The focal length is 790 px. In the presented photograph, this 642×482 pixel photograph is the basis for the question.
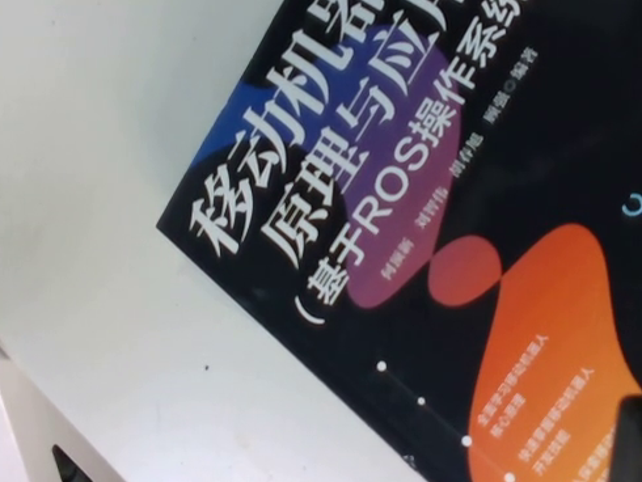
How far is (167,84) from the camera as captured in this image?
1.386ft

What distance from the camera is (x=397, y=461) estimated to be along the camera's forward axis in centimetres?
33.0

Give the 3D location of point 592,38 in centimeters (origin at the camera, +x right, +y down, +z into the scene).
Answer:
(8.2, -6.1, 23.8)

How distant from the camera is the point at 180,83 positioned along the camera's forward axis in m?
0.417

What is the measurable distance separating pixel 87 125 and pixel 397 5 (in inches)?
9.35

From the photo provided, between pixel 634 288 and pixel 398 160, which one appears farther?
pixel 398 160

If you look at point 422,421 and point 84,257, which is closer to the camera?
point 422,421

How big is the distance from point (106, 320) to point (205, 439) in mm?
90

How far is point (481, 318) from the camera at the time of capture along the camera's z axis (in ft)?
0.805

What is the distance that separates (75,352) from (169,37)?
0.177 m

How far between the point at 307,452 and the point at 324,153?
0.472 feet

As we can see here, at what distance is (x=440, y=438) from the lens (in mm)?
247

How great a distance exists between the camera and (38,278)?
1.516 ft

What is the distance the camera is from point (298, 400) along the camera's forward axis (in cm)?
36.1

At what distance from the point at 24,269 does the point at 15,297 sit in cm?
1.8

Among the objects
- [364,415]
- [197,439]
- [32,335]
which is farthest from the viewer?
[32,335]

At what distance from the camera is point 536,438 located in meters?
0.231

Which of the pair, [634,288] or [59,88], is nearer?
[634,288]

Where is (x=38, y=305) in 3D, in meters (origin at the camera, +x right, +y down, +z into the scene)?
(-0.159, 0.037, 0.460)

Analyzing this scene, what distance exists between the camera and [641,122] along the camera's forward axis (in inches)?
8.95

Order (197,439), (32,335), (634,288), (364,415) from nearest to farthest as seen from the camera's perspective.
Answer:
(634,288) → (364,415) → (197,439) → (32,335)

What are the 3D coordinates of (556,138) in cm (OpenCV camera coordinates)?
(7.2, -3.1, 24.0)

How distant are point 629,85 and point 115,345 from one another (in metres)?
0.295
